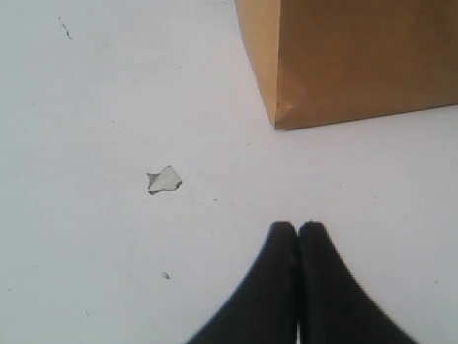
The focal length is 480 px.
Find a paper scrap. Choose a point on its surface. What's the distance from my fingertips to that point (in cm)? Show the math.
Where the fingertips would meet: at (297, 258), depth ~ 12.0 cm
Paper scrap: at (162, 178), depth ~ 31.4 cm
Ahead = object depth - fingertip depth = 31.4 - 12.0 = 19.4 cm
Right of the fingertips ~ -8.5 cm
Down from the fingertips ~ 0.0 cm
Straight-line distance = sqrt(ahead**2 + right**2 + down**2) = sqrt(19.4**2 + (-8.5)**2 + 0.0**2) = 21.2 cm
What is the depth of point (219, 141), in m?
0.34
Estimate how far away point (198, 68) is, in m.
0.41
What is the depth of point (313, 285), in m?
0.09
